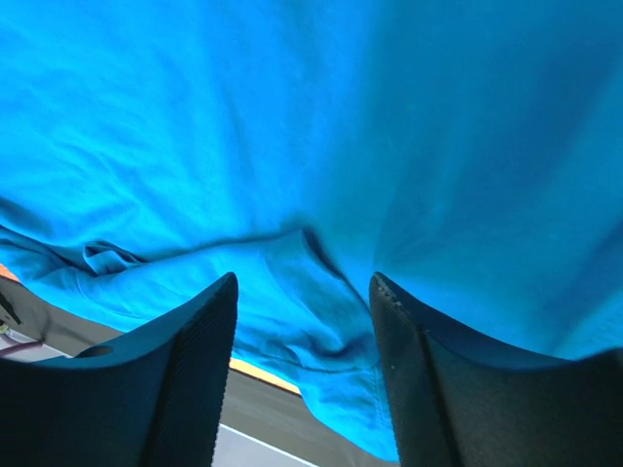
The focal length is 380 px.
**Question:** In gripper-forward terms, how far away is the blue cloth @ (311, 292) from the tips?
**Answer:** 0.006 meters

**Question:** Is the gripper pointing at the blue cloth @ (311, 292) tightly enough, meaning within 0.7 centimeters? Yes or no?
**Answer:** no

